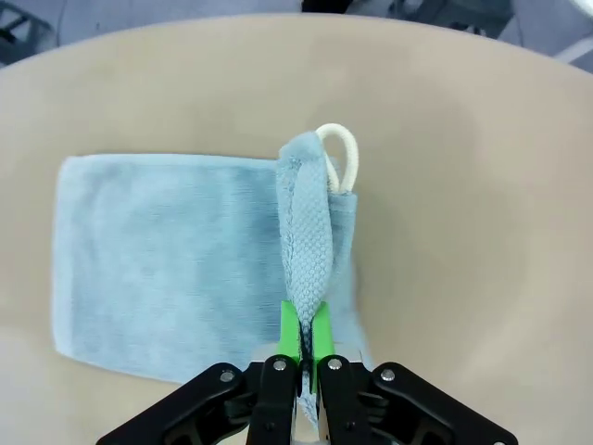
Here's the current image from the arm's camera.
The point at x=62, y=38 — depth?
It's 110.6 cm away.

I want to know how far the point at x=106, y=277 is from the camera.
Approximately 24.1 cm.

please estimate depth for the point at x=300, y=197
I'd estimate 13.0 cm.

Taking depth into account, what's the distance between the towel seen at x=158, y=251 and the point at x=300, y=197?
They're about 15.7 cm apart.

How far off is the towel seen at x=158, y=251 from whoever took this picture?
Depth: 24.1 cm.

